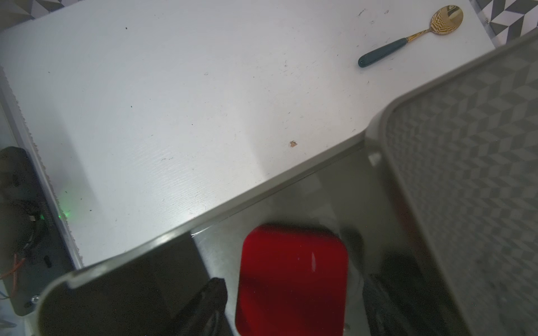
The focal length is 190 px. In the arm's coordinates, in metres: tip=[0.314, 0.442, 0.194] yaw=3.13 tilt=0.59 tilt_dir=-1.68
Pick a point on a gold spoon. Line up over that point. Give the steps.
Gold spoon: pixel (447, 19)
Where the gripper would land: (278, 229)
Offset right in the picture ≈ 0.265 m
Offset up in the picture ≈ 0.309 m
Picture right, in the arm's axes = (cos(yaw), sin(yaw)) = (cos(3.13), sin(3.13)) = (-1.000, 0.012)
Picture up, in the arm's axes = (-sin(yaw), cos(yaw)) = (-0.012, -1.000)
Move = offset right * picture right + offset up * picture up = 0.265 * (-1.000, 0.012) + 0.309 * (-0.012, -1.000) = (-0.269, -0.306) m
Goal = tip + move = (0.314, 0.442) + (-0.269, -0.306) = (0.045, 0.136) m
Length of the move = sqrt((-0.269)^2 + (-0.306)^2) = 0.407 m
Lined up before the move (within 0.02 m)? 0.407 >= 0.02, so no
